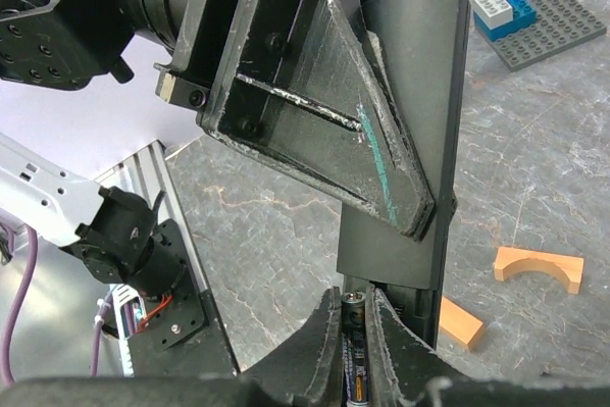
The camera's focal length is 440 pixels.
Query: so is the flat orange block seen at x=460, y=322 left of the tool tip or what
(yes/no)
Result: No
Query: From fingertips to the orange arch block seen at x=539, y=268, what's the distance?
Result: ~32.1cm
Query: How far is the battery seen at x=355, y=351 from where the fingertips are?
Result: ~2.2cm
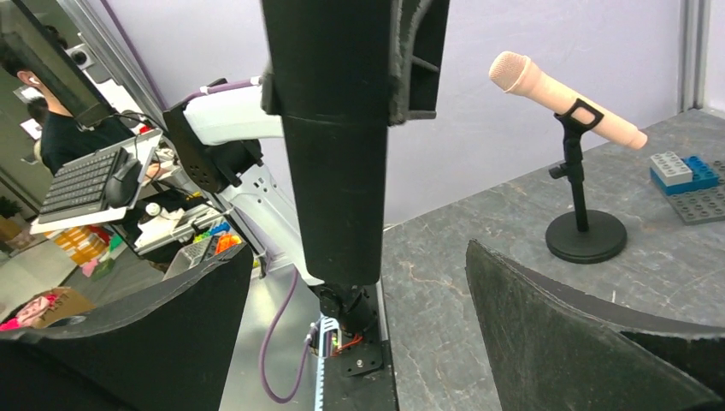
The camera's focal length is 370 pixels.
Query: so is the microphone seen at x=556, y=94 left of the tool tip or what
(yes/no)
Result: No
